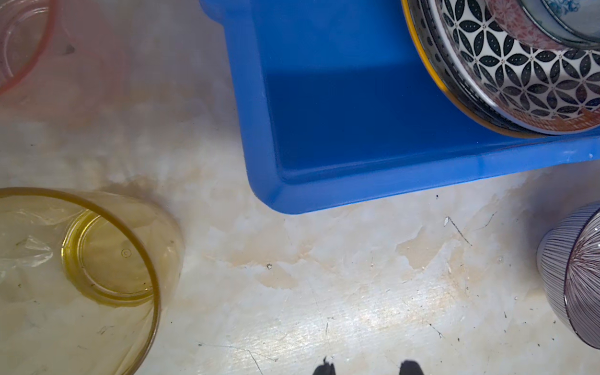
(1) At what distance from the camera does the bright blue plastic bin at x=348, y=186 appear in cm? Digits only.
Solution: 13.9
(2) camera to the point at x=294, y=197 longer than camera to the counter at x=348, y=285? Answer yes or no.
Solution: no
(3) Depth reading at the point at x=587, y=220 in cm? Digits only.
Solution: 19.8
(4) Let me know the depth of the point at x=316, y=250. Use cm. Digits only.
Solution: 23.8
